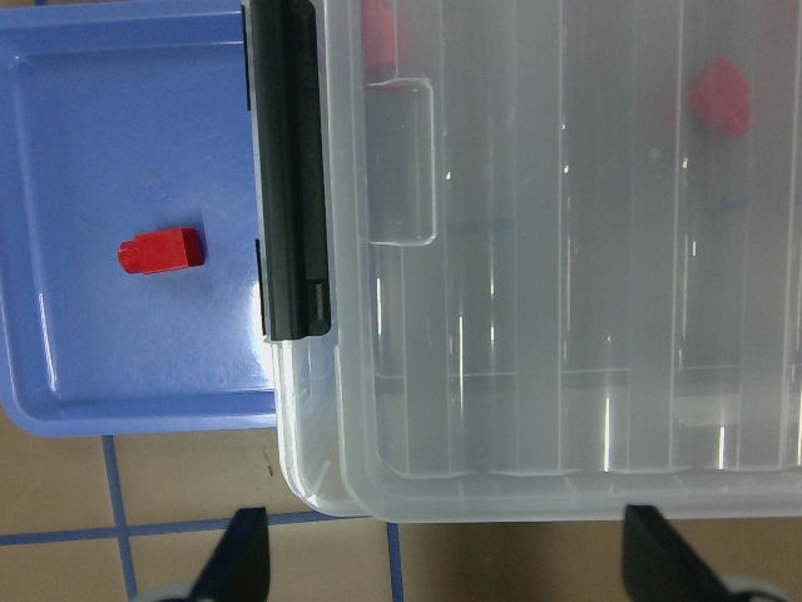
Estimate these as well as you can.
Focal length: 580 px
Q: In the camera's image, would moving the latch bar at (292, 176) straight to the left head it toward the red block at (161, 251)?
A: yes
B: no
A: A
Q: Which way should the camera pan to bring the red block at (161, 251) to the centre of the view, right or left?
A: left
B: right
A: A
